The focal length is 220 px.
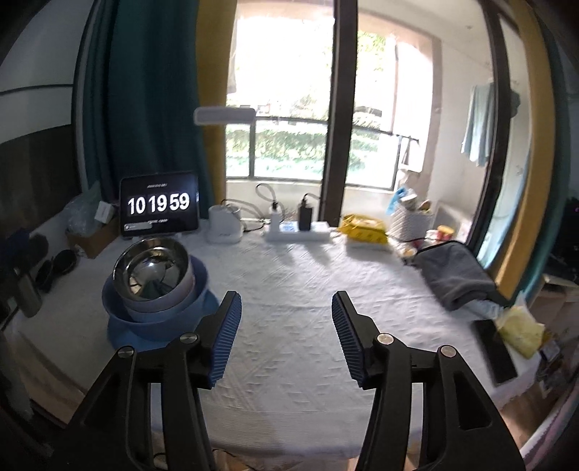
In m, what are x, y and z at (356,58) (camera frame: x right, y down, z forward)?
(0.223, -0.563, 0.512)

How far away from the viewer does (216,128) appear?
1.730 ft

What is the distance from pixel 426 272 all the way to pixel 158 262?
0.556m

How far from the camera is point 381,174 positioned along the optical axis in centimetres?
218.0

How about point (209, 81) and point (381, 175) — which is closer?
point (209, 81)

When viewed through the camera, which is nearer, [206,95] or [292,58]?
[206,95]

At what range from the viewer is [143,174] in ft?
1.850

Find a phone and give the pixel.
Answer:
(496,351)

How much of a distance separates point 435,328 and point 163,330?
17.43 inches

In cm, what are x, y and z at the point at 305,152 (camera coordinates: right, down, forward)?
(18.3, -80.8, 202.4)

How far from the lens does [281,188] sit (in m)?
2.139

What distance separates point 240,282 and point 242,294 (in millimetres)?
39

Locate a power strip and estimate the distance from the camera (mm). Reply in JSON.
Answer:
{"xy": [294, 228], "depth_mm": 623}

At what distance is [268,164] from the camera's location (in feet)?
6.793

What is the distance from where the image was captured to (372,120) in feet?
6.182

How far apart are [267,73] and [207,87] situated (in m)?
1.543

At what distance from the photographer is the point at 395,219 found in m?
0.625

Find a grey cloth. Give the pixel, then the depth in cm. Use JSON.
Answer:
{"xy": [452, 272], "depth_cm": 43.1}

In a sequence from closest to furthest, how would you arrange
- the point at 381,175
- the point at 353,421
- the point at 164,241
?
the point at 353,421 < the point at 164,241 < the point at 381,175

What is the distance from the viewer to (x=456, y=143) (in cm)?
170.5
